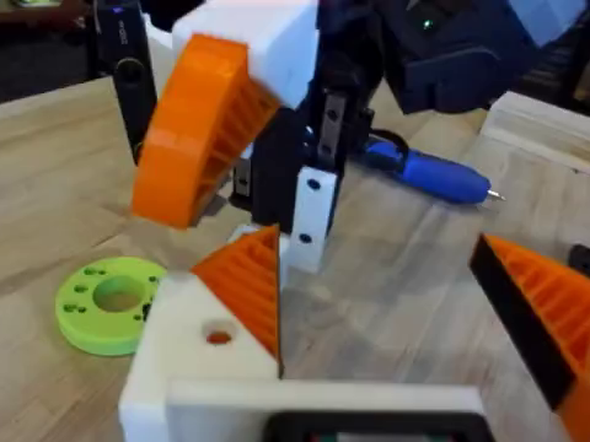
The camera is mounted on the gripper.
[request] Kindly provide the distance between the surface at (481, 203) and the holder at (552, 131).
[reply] ~10 inches
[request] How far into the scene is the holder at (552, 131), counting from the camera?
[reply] Roughly 29 inches from the viewpoint.
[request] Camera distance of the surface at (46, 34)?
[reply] Somewhere near 123 inches.
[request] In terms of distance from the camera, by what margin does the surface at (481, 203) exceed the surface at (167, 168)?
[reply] Around 18 inches, I think.
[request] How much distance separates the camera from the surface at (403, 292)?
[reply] Estimated at 16 inches.
